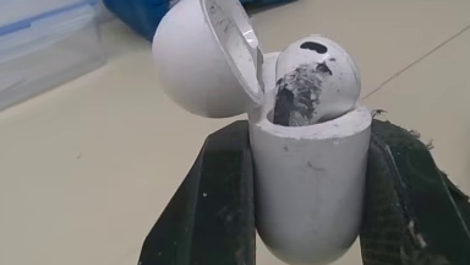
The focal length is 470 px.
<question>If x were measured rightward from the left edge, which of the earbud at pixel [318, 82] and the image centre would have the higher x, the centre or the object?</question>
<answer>The object.</answer>
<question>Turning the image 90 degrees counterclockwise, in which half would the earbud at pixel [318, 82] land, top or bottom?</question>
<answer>Top.</answer>
